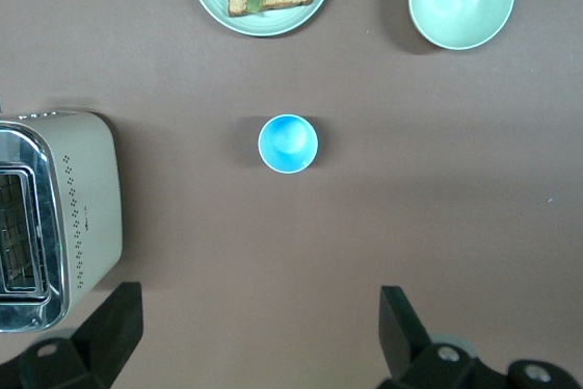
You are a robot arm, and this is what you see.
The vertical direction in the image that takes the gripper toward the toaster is up.
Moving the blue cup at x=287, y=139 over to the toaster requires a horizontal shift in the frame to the left.
